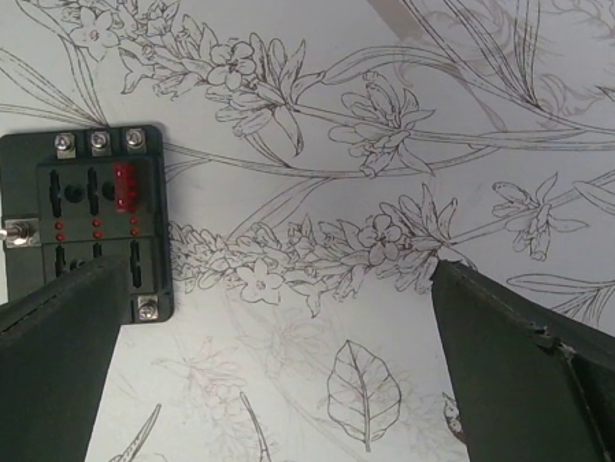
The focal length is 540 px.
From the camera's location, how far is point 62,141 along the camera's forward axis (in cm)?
22.2

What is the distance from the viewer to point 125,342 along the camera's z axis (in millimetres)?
237

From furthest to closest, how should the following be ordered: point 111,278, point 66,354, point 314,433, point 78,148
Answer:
point 314,433
point 78,148
point 111,278
point 66,354

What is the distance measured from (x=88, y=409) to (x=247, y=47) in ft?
0.544

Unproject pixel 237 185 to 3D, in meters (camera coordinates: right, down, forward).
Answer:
(-0.031, -0.020, 0.236)

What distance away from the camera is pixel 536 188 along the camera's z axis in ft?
0.801

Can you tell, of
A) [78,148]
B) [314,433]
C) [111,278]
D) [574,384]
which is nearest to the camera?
[574,384]

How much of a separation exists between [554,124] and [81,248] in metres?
0.211

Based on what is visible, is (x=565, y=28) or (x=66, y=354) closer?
(x=66, y=354)

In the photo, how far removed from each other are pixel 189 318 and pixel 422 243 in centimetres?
10.9

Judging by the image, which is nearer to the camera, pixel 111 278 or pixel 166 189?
pixel 111 278

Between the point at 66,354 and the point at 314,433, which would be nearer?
the point at 66,354

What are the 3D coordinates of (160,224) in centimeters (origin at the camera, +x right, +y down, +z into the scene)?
(-6.1, -0.3, 22.3)

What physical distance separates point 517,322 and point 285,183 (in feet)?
0.490

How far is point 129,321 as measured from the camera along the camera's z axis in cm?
23.0

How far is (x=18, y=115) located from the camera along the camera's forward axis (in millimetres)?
228

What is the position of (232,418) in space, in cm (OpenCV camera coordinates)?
(-3.4, 8.3, 24.2)

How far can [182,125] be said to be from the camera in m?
0.233

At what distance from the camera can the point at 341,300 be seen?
0.793 ft

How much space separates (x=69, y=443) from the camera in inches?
4.37

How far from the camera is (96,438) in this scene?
239mm

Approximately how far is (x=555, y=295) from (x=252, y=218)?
14.1cm

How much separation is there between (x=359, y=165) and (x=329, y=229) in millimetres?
31
